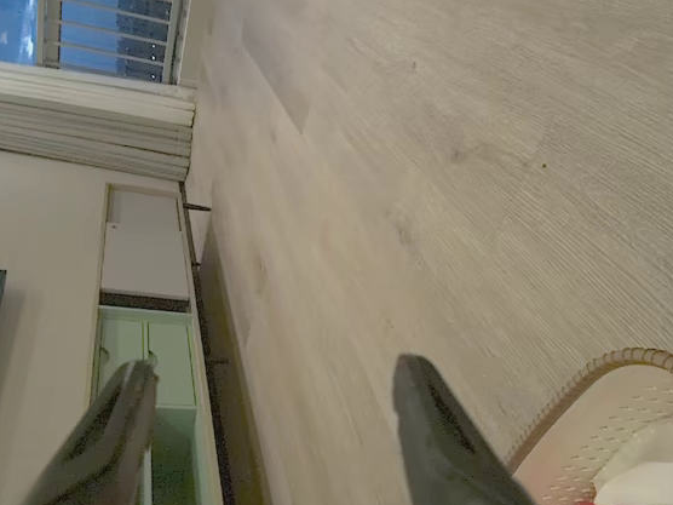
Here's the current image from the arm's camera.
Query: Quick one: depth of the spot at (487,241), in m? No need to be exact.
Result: 0.85 m, roughly.
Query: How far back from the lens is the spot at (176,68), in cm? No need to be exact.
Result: Estimated at 392 cm.
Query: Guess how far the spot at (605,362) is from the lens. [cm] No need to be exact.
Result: It's roughly 45 cm from the lens.
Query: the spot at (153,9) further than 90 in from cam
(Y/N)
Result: Y
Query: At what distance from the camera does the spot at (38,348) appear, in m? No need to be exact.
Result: Roughly 2.19 m.
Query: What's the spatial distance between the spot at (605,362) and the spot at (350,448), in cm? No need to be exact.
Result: Roughly 82 cm in a straight line.
